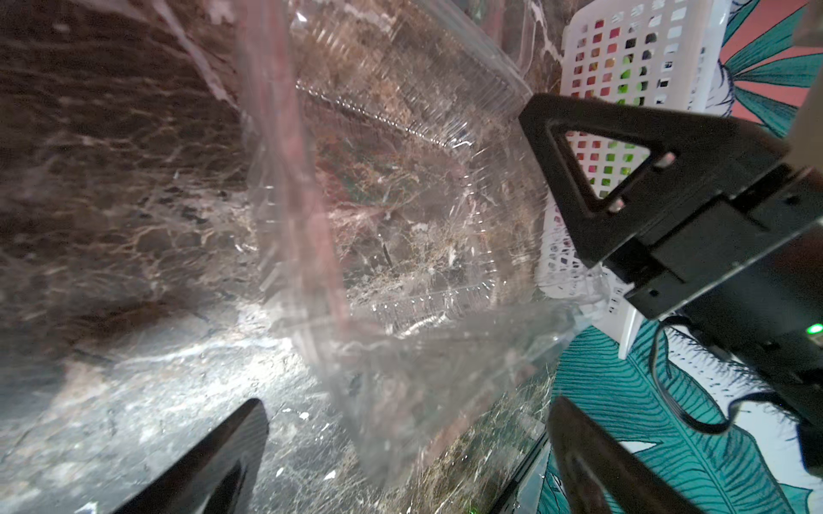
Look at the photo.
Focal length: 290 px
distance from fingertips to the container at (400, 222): 11 centimeters
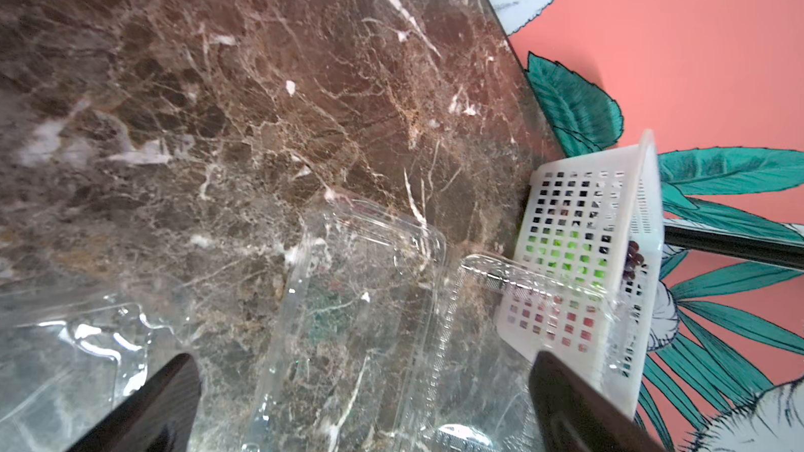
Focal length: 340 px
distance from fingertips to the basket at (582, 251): 31 centimeters
